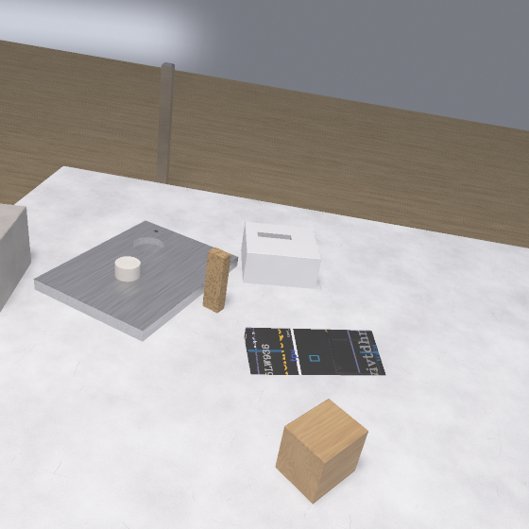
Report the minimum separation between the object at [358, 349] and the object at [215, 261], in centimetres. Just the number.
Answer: 4
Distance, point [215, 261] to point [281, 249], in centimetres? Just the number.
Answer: 10
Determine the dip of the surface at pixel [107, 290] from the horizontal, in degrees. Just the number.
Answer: 0
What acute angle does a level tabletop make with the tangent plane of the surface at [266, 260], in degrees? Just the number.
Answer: 90
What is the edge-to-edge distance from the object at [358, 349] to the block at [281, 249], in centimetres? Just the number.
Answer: 9
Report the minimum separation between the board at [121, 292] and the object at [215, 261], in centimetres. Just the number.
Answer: 1
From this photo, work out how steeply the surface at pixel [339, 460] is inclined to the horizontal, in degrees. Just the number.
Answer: 90
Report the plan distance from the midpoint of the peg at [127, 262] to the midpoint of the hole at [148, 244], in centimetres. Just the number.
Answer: 7
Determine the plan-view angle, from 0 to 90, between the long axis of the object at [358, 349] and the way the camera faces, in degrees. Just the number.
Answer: 77
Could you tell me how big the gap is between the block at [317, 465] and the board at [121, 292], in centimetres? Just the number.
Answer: 17
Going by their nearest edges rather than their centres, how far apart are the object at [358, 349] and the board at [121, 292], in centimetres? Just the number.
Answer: 7
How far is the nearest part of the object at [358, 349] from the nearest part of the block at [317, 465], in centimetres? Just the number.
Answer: 7
